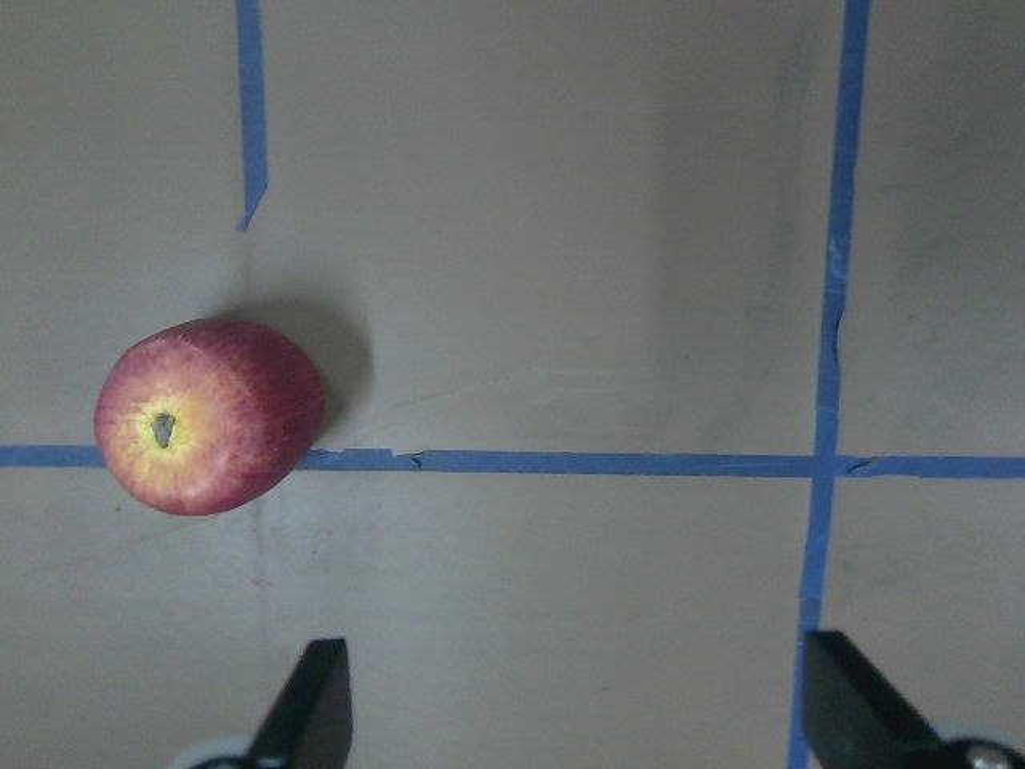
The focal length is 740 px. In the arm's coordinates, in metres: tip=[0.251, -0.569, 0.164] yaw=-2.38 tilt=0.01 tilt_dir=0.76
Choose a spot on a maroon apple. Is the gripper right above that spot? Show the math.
Maroon apple: pixel (212, 407)
Where the gripper would land: (549, 473)
Offset right in the image ≈ -0.117 m
Offset up in the image ≈ 0.041 m
Image right, in the arm's axes = (cos(yaw), sin(yaw)) = (cos(-2.38), sin(-2.38)) = (-0.724, -0.690)
Image up, in the arm's axes = (-sin(yaw), cos(yaw)) = (0.690, -0.724)
Move = offset right * image right + offset up * image up = -0.117 * (-0.724, -0.690) + 0.041 * (0.690, -0.724) = (0.113, 0.051) m
Target = tip + move = (0.251, -0.569) + (0.113, 0.051) = (0.364, -0.518) m
Distance to move = sqrt(0.113^2 + 0.051^2) = 0.124 m
Lined up (within 0.02 m)? 0.124 >= 0.02, so no
